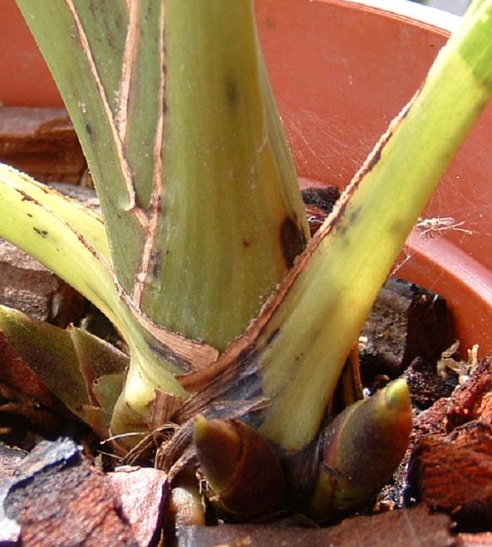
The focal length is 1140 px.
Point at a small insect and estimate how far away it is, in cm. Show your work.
Pixel: (440, 226)
Edges: (416, 225), (472, 231)
Size in the image = √((472 - 416)² + (231 - 225)²) = 56 px
Real size ≈ 1.3 cm
Distance from the camera = focal length × real size / size in the image = 1140 × 1.3 / 56 = 26.5 cm
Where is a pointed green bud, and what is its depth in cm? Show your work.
Pixel: (361, 452)
Edges: (318, 519), (404, 383)
Size in the image = √((404 - 318)² + (519 - 383)²) = 161 px
Real size ≈ 2.6 cm
Distance from the camera = focal length × real size / size in the image = 1140 × 2.6 / 161 = 18.4 cm
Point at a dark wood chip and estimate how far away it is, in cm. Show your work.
Pixel: (403, 330)
Edges: (362, 373), (436, 294)
Size in the image = √((436 - 362)² + (373 - 294)²) = 108 px
Real size ≈ 2.5 cm
Distance from the camera = focal length × real size / size in the image = 1140 × 2.5 / 108 = 26.4 cm
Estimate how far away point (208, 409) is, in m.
0.20
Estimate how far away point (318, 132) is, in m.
0.29
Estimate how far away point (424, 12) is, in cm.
26.7
